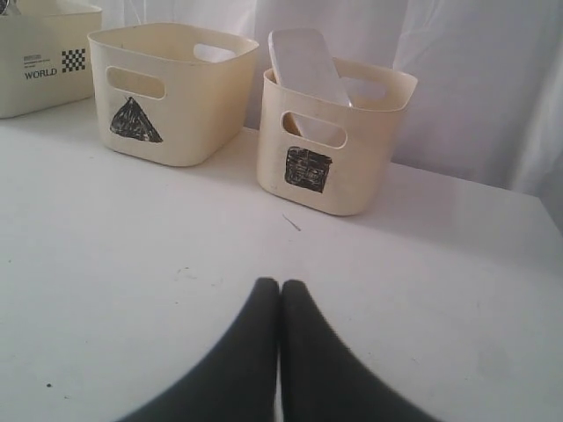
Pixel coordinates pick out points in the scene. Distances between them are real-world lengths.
Q1. Distance of point [108, 228] relative to point [40, 398]?
A1. about 20.2cm

Q2. Give me the range from the camera to the square bin at [330, 141].
A2. about 51.5cm

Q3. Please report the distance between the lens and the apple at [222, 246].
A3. I can't find the apple in this picture.

Q4. does the camera sit more than 80cm from point [134, 166]
A4. no

